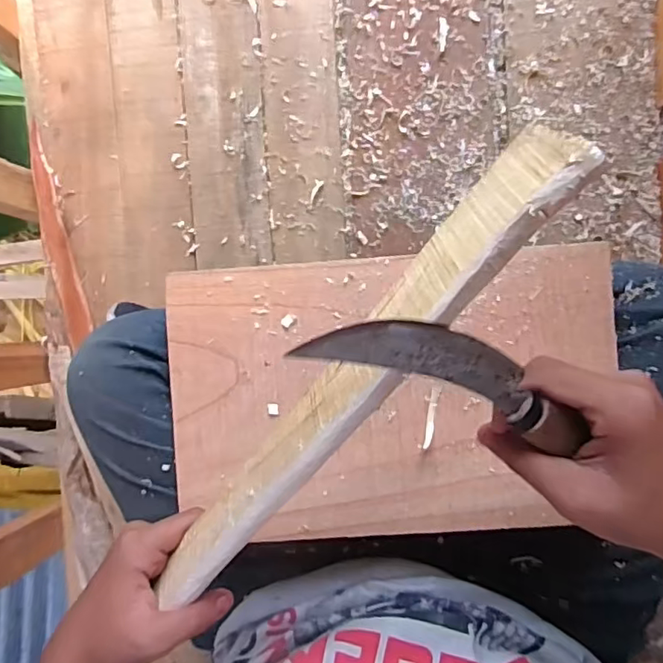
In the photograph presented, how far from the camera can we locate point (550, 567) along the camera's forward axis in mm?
450

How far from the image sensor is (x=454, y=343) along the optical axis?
0.766 feet

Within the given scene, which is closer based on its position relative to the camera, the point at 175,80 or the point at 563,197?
the point at 563,197

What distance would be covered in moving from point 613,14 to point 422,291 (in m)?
0.536

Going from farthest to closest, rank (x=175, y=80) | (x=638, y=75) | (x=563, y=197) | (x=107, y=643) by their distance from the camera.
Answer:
1. (x=175, y=80)
2. (x=638, y=75)
3. (x=107, y=643)
4. (x=563, y=197)

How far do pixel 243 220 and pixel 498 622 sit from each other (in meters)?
0.472

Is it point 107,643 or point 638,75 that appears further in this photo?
point 638,75

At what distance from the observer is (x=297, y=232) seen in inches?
24.94

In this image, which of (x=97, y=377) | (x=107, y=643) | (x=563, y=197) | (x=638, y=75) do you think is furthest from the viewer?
(x=638, y=75)

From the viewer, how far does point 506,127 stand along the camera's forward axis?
23.96 inches

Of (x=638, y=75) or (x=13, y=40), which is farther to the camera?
(x=13, y=40)

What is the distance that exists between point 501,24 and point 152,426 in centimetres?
54.1

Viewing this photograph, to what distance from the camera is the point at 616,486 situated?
0.838 feet

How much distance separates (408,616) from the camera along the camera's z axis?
0.392 metres

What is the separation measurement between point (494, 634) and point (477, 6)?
603 mm

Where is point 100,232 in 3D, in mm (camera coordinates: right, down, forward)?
(-273, -118, 665)

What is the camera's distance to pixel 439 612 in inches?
15.58

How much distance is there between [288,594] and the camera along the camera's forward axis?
46.0 centimetres

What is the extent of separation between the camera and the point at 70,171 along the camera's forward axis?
658mm

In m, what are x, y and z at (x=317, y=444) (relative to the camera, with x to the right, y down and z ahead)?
(-0.007, 0.053, 0.263)

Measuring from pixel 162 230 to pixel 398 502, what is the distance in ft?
1.395

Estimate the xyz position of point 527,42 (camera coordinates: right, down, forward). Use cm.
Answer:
(20.8, -30.6, 60.1)

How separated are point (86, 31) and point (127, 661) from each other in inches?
25.61
